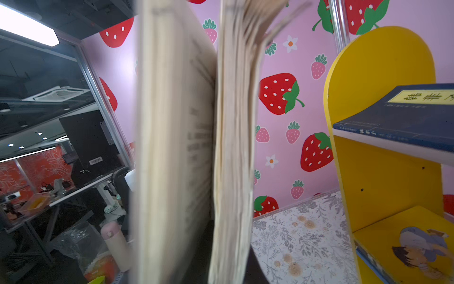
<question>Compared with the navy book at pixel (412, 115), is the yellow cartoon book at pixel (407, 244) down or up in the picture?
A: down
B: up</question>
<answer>A</answer>
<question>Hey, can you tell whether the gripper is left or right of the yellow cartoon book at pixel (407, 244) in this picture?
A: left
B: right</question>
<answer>A</answer>
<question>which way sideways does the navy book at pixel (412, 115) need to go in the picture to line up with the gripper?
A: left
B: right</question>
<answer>A</answer>
